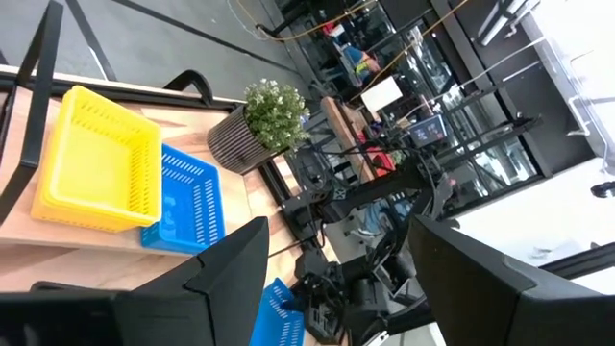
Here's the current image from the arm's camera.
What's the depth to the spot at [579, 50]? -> 344.2 cm
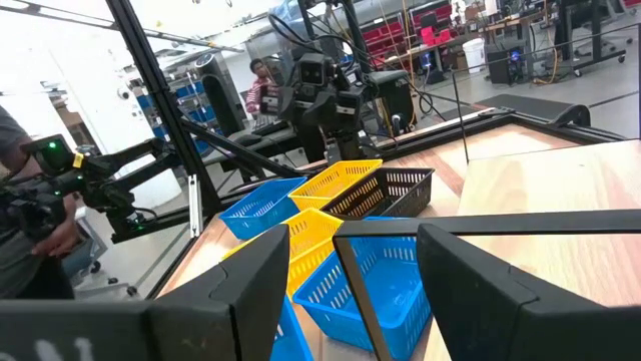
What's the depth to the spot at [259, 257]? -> 7.8 cm
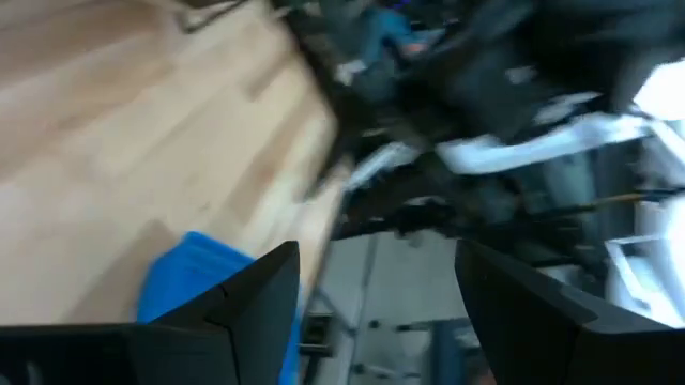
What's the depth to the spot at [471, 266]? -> 9.4 cm
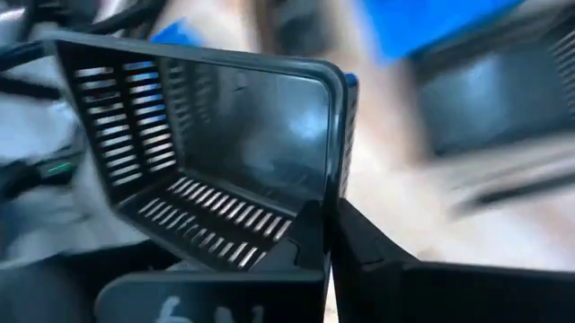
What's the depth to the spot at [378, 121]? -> 39.5 cm
